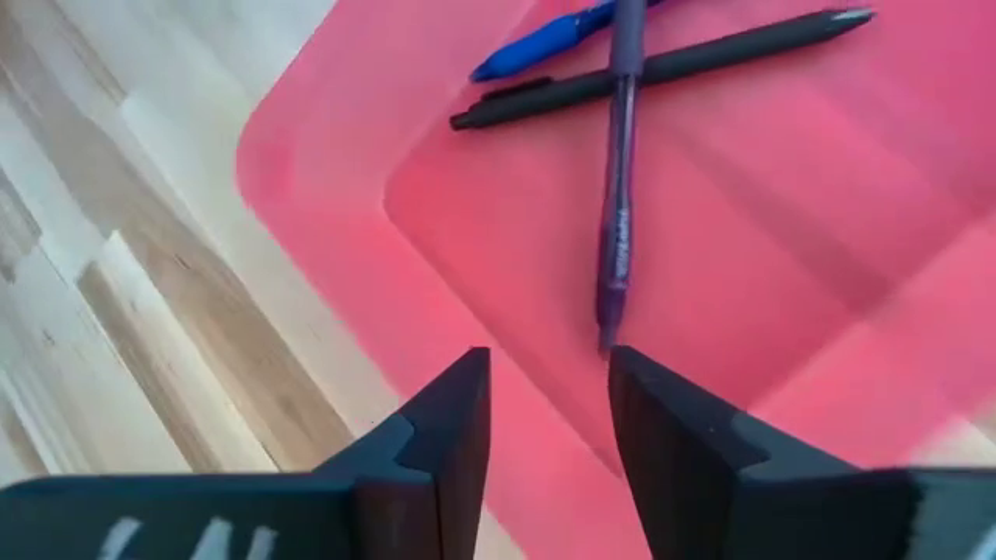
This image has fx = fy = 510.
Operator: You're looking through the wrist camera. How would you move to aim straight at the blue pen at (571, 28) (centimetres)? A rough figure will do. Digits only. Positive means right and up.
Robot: (1, 8)
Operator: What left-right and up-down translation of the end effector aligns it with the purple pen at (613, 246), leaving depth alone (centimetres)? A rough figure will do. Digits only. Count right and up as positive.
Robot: (3, 1)
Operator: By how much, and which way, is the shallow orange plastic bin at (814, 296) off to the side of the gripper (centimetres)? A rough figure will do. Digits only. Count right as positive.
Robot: 9
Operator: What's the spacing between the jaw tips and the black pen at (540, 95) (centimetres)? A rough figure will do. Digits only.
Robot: 12
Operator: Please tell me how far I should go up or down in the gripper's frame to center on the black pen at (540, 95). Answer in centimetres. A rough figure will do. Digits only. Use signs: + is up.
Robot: 5
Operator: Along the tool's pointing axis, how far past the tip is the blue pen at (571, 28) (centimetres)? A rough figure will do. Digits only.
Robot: 11
